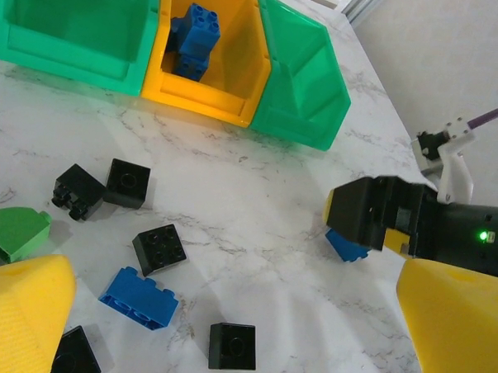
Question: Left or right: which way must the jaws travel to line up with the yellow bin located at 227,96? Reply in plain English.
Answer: To center on the yellow bin located at 227,96, the arm must translate left.

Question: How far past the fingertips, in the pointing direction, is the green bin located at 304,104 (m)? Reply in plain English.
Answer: Only counting the approach direction, the green bin located at 304,104 is forward of the fingertip plane by 0.382 m.

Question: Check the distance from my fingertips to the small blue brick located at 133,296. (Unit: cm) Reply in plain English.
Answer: Measured at the fingertips, my distance to the small blue brick located at 133,296 is 14.9 cm.

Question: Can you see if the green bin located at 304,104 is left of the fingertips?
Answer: No.

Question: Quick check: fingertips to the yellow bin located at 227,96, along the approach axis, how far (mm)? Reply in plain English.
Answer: Looking down the gripper's axis, the fingertips are behind the yellow bin located at 227,96 by 261 mm.

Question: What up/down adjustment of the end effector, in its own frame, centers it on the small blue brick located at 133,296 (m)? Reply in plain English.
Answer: The up/down offset of the small blue brick located at 133,296 from the tool axis, in the end effector's frame, is 0.106 m down.

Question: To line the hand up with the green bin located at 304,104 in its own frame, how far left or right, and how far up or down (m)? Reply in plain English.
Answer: The in-plane displacement from the gripper axis to the green bin located at 304,104 amounts to 0.094 m right and 0.068 m down.

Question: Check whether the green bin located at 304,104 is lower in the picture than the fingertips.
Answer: No.

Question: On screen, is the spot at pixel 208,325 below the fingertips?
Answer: Yes.

